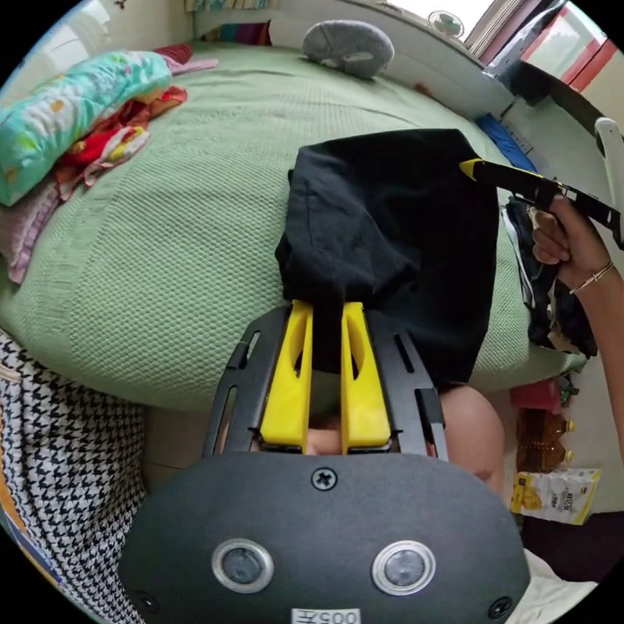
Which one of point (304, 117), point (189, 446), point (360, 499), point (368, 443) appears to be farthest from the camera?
point (189, 446)

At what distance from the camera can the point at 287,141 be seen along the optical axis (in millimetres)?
318

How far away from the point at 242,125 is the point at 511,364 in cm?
70.3

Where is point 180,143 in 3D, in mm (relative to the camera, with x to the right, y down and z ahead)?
(-240, -297, 282)

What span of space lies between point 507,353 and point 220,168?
1.922 feet

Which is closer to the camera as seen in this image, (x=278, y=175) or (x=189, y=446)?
(x=278, y=175)

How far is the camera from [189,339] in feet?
0.714

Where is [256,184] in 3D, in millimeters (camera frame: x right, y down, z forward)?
(-80, -178, 276)

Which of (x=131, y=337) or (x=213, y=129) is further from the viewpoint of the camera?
(x=213, y=129)

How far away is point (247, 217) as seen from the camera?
0.263m

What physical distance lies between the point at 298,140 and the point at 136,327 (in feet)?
1.271

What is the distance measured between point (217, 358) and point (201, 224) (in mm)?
168

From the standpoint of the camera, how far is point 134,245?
22.5cm

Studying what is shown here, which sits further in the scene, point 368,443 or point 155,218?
point 155,218

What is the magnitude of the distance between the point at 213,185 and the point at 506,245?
62.1 centimetres

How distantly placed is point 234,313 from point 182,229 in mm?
133

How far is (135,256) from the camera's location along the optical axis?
0.731 feet

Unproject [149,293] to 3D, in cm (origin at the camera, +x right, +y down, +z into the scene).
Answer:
(-19.0, -2.1, 21.7)

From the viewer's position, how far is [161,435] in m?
0.527

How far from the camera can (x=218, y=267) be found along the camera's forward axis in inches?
9.59

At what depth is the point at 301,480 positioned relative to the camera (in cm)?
4.6

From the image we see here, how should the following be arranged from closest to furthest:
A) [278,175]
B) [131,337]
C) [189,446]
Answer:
[131,337]
[278,175]
[189,446]

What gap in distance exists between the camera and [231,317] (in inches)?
9.19
